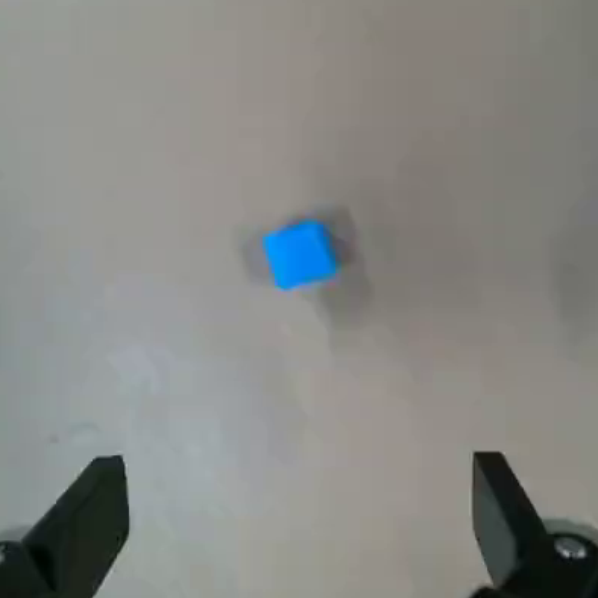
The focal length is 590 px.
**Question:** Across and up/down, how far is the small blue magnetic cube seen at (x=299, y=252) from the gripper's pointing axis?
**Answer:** left by 5 mm; up by 48 mm

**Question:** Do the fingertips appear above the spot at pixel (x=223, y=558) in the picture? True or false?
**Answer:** true

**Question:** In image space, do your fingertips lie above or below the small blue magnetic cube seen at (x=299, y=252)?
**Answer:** below

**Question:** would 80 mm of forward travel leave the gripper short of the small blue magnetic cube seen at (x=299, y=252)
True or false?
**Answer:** false

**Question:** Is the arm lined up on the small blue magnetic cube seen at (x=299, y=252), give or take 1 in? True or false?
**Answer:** false

